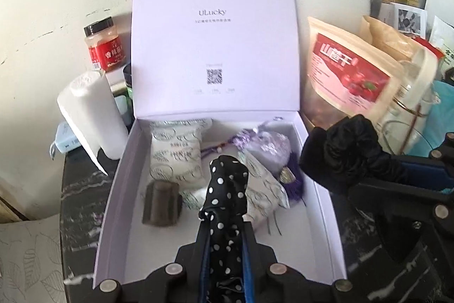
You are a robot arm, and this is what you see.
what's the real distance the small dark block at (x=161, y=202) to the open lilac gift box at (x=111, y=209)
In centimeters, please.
6.1cm

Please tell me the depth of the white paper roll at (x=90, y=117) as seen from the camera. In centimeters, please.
25.5cm

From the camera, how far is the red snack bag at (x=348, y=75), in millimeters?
211mm

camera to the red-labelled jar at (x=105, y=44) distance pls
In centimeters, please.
34.0cm

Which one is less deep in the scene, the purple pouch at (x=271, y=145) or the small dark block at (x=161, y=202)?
The small dark block

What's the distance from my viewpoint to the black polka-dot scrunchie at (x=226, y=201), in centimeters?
11.5cm

